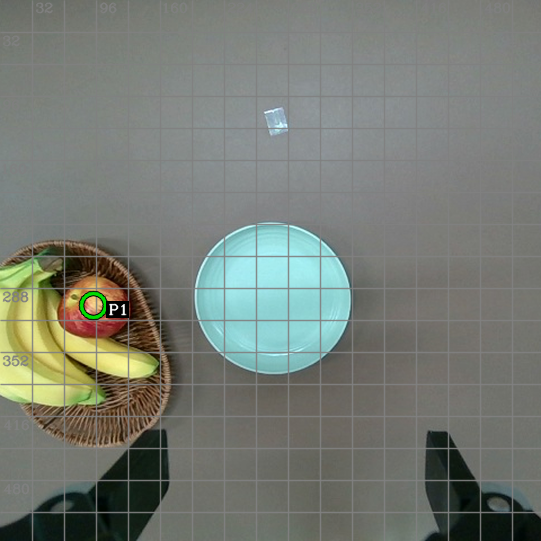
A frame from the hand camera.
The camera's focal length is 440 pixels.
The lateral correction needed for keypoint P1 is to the left.
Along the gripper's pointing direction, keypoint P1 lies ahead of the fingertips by 34 centimetres.
